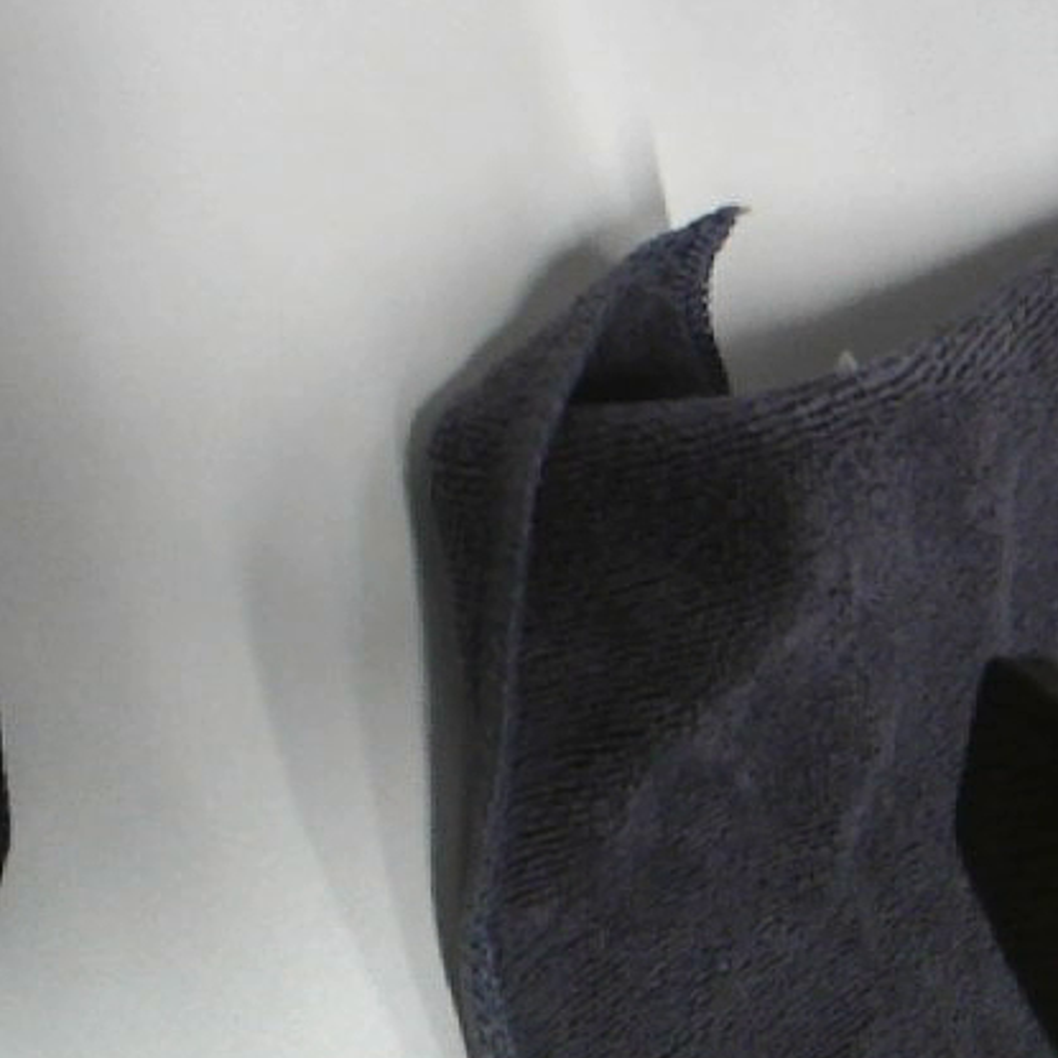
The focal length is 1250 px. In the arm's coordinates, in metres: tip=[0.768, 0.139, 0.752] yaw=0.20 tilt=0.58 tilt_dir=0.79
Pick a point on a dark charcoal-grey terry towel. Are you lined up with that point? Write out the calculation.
Dark charcoal-grey terry towel: at (732, 605)
Going straight down, the gripper lands at: (351, 681)
Gap right in the image ≈ 0.047 m
Gap up in the image ≈ 0.008 m
Image right, in the arm's axes = (cos(yaw), sin(yaw)) = (cos(0.20), sin(0.20)) = (0.980, 0.199)
Image up, in the arm's axes = (-sin(yaw), cos(yaw)) = (-0.199, 0.980)
Move = gap right × image right + gap up × image up = 0.047 × (0.980, 0.199) + 0.008 × (-0.199, 0.980) = (0.044, 0.017) m
Target = tip + move = (0.768, 0.139) + (0.044, 0.017) = (0.812, 0.156) m
Length of the move = √(0.044² + 0.017²) = 0.047 m
Lined up (within 0.02 m)? 0.047 ≥ 0.02, so no
